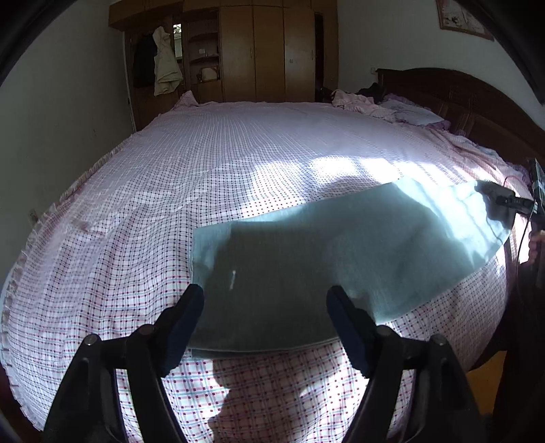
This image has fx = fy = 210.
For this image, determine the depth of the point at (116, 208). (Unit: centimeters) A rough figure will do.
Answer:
27 centimeters
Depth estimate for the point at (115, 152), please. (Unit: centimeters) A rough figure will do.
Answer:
55 centimeters
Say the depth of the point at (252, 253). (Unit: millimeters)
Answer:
208 millimeters
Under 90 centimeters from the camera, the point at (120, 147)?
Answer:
yes
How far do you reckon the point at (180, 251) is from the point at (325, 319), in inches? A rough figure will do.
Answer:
6 inches
